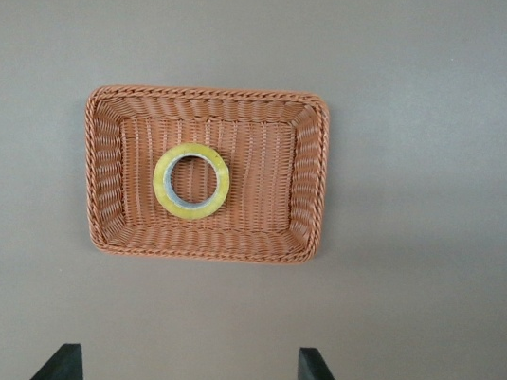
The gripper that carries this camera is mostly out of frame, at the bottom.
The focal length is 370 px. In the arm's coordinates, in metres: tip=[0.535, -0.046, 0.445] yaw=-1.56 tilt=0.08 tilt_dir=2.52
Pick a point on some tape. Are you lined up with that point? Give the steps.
Tape: pixel (189, 210)
Where the gripper would land: (221, 224)
Gap right in the picture ~ -0.048 m
Gap up in the picture ~ 0.027 m
Picture right, in the arm's axes = (cos(yaw), sin(yaw)) = (cos(-1.56), sin(-1.56)) = (0.011, -1.000)
Picture up, in the arm's axes = (-sin(yaw), cos(yaw)) = (1.000, 0.011)
Move = gap right * picture right + gap up * picture up = -0.048 * (0.011, -1.000) + 0.027 * (1.000, 0.011) = (0.026, 0.048) m
New position = tip + move = (0.535, -0.046) + (0.026, 0.048) = (0.561, 0.002) m
Length of the move = sqrt(0.026**2 + 0.048**2) = 0.055 m
Lined up (within 0.02 m)? 0.055 >= 0.02, so no
